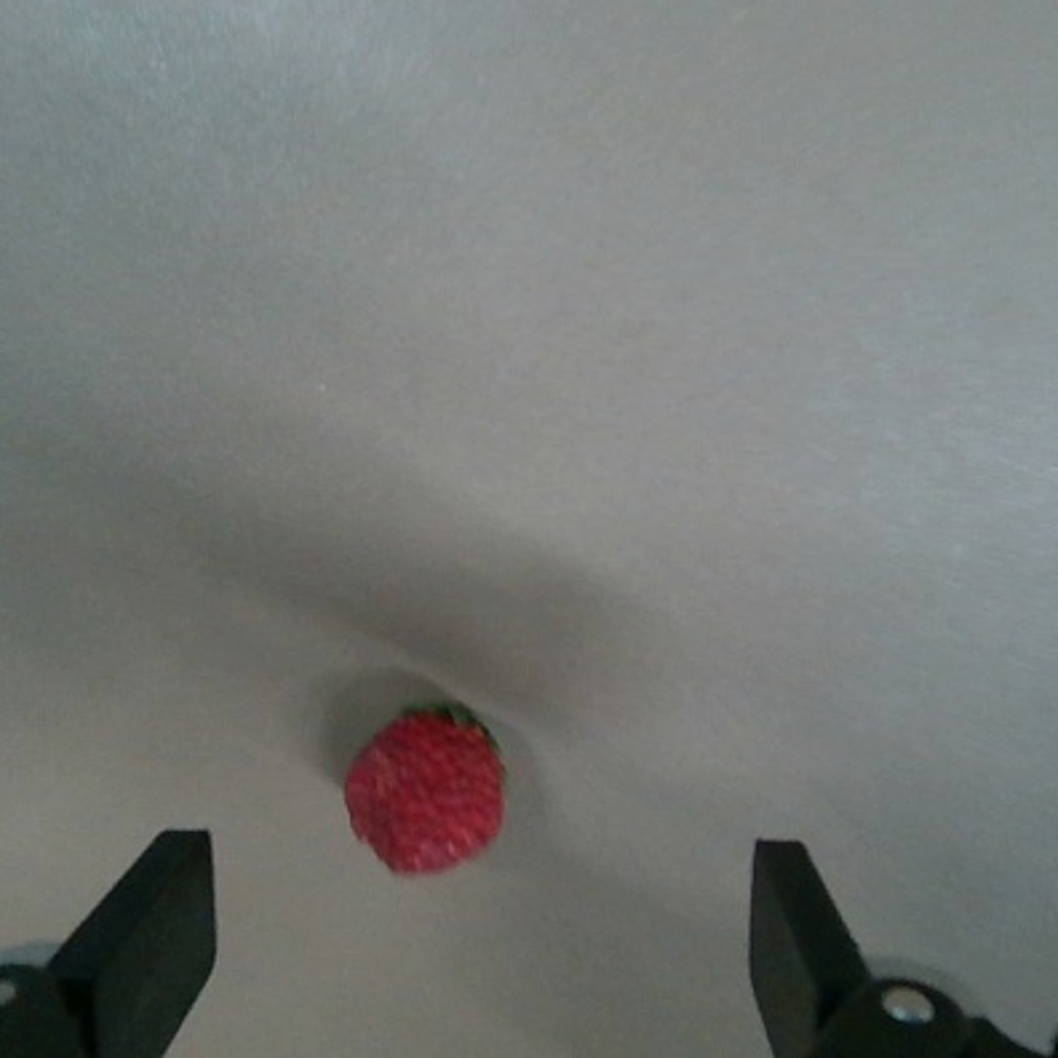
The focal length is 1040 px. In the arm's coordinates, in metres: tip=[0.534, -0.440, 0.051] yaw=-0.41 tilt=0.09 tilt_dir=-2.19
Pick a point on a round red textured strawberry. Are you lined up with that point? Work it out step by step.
Round red textured strawberry: at (423, 786)
Where the gripper would land: (497, 813)
Gap right in the image ≈ -0.013 m
Gap up in the image ≈ 0.008 m
Image right, in the arm's axes = (cos(yaw), sin(yaw)) = (cos(-0.41), sin(-0.41)) = (0.917, -0.399)
Image up, in the arm's axes = (-sin(yaw), cos(yaw)) = (0.399, 0.917)
Move = gap right × image right + gap up × image up = -0.013 × (0.917, -0.399) + 0.008 × (0.399, 0.917) = (-0.009, 0.013) m
Goal = tip + move = (0.534, -0.440) + (-0.009, 0.013) = (0.525, -0.427) m
Distance to move = √((-0.009)² + 0.013²) = 0.016 m
Lined up (within 0.02 m)? 0.016 < 0.02, so yes
